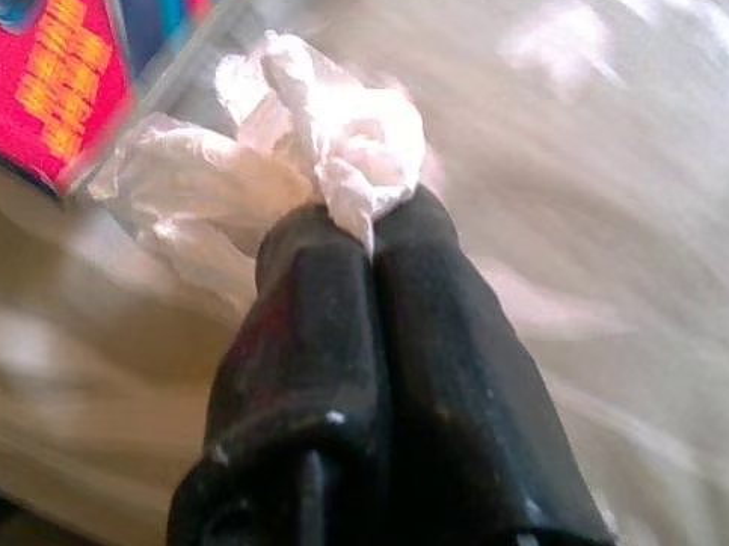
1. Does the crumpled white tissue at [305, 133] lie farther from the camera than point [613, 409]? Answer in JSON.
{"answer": false}
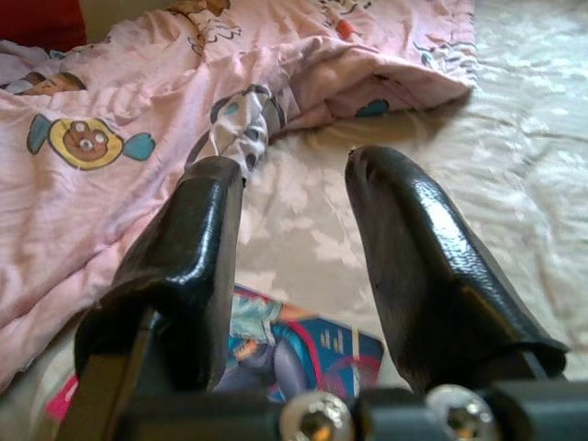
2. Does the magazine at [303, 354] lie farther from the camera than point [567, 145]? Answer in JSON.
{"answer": false}
